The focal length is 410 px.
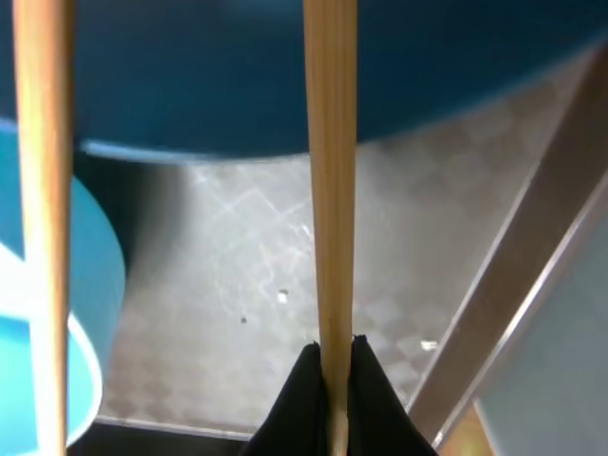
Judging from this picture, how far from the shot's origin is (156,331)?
17.2 centimetres

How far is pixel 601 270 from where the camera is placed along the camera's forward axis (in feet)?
0.388

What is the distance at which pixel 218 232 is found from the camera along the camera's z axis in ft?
0.468

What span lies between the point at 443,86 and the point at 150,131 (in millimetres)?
51

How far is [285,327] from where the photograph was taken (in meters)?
0.166

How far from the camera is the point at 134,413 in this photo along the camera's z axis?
8.10 inches

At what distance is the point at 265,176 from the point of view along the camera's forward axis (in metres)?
0.130

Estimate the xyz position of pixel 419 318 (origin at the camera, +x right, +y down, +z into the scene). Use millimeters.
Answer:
(45, 35, 158)

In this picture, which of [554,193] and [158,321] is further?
[158,321]

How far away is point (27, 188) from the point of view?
0.067 m

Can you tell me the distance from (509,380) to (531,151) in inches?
3.71

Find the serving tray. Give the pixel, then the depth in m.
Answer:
(241,241), 0.144 m

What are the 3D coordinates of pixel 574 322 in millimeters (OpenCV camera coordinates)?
(87, 30, 127)

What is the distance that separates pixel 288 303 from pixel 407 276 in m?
0.046

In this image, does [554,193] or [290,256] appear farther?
[290,256]

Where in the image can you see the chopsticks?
[328, 165]

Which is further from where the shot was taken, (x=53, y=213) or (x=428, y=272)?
(x=428, y=272)

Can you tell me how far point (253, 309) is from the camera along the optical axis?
0.161 m
